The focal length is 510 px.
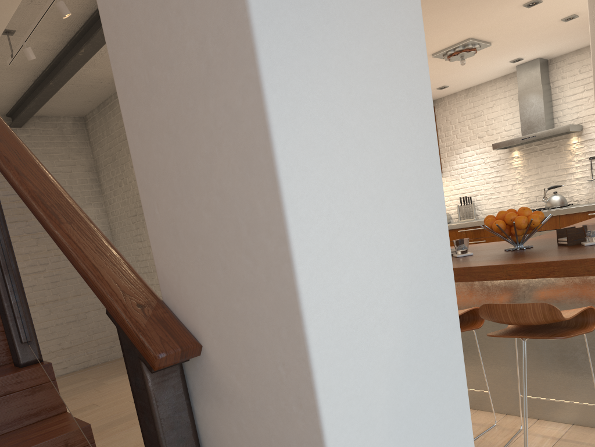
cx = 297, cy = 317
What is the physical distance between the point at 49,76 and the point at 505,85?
5.78m

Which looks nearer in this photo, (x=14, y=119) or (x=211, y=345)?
(x=211, y=345)

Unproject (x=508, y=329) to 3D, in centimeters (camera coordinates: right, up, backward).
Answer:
(101, -6, -242)

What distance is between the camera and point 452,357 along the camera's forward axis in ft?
3.53

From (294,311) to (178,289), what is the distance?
35 centimetres

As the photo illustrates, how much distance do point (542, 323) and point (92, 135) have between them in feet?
19.2

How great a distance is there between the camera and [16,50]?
374 centimetres

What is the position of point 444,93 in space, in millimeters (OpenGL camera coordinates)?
(2189, 3325, -7528)

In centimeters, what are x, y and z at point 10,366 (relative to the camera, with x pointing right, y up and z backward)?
(-106, -18, -188)

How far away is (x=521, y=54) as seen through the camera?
609cm

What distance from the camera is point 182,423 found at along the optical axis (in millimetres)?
1095

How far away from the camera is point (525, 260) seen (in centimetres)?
228

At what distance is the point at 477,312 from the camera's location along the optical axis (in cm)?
269

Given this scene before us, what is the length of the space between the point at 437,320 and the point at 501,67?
6.82m

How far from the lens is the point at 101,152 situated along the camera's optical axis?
20.2 feet

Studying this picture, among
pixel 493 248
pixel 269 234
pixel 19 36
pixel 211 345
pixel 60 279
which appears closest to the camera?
pixel 269 234

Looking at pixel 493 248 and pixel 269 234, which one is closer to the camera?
pixel 269 234

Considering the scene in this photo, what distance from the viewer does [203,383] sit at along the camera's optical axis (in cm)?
106

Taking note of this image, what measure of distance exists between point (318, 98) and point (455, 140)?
7.71m

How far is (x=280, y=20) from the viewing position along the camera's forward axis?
75 cm

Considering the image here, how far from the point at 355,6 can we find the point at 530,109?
6801 mm

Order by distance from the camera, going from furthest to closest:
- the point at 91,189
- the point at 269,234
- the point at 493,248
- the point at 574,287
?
the point at 91,189 > the point at 493,248 > the point at 574,287 > the point at 269,234

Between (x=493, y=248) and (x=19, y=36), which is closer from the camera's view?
(x=493, y=248)
